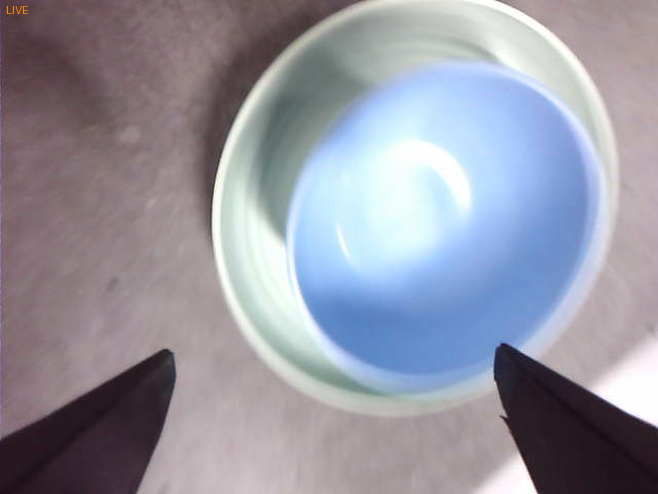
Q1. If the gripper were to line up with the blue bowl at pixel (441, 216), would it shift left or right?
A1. right

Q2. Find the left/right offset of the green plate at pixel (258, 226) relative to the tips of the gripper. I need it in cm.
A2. left 3.7

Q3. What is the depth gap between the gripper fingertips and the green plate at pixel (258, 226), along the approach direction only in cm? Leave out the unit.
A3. 10.1

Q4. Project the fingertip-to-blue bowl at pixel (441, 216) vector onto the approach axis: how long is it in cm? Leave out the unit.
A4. 12.5

